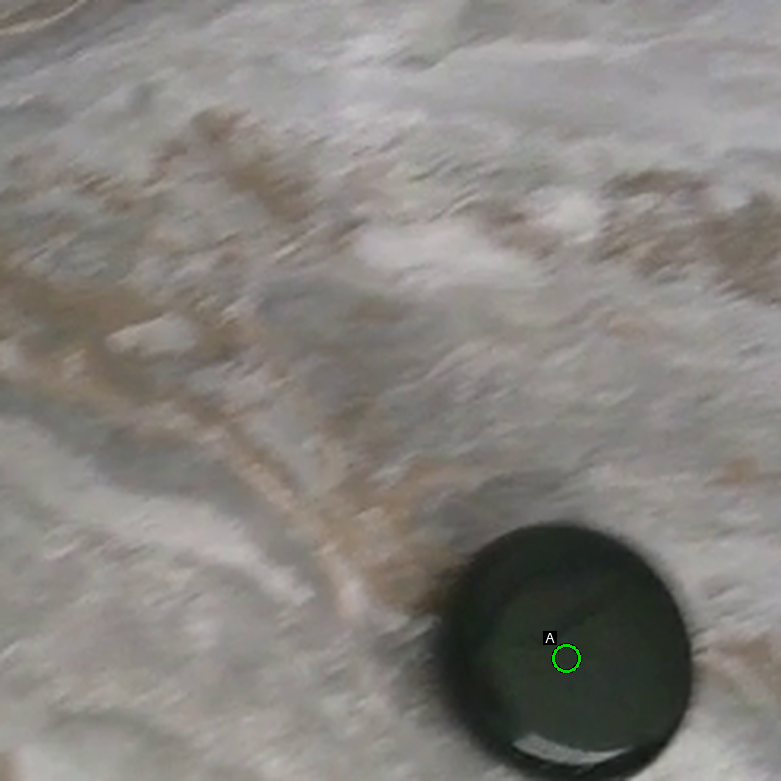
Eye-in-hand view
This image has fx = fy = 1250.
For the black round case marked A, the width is 48 mm.
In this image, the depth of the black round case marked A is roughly 222 mm.
